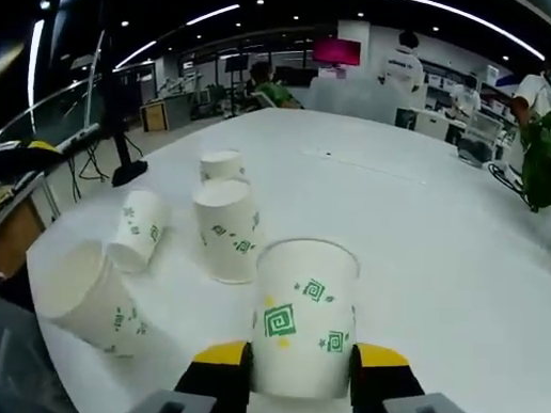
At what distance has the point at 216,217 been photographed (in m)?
0.179

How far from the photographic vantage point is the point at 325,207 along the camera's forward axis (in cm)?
32.0

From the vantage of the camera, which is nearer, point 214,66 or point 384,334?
point 384,334

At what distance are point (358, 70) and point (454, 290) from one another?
4776 mm

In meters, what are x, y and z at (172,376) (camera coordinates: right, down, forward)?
(-0.088, 0.131, 0.129)

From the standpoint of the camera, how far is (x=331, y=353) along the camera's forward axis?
0.082m

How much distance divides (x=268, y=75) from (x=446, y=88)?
12.886 ft

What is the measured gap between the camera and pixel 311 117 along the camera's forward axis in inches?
36.28

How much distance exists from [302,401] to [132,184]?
0.511 m

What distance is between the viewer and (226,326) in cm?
17.2

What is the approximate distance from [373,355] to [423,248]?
0.729ft

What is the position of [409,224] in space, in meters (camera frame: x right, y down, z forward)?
(0.192, 0.022, 0.282)

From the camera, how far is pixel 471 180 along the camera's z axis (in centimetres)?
44.3

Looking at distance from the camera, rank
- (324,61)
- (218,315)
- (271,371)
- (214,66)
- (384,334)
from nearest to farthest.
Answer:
(271,371) → (384,334) → (218,315) → (324,61) → (214,66)

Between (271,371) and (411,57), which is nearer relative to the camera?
(271,371)

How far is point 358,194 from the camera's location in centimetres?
35.2

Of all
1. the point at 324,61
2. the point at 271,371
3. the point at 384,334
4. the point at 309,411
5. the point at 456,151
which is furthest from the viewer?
the point at 324,61

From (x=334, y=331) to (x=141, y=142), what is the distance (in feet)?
14.854

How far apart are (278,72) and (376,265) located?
16.734 ft

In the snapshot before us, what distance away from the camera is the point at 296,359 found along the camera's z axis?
7.9 cm

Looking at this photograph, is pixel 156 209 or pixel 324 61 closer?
pixel 156 209

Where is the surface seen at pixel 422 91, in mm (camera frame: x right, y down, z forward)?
(1742, -1517, 2093)

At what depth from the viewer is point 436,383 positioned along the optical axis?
10.3 centimetres
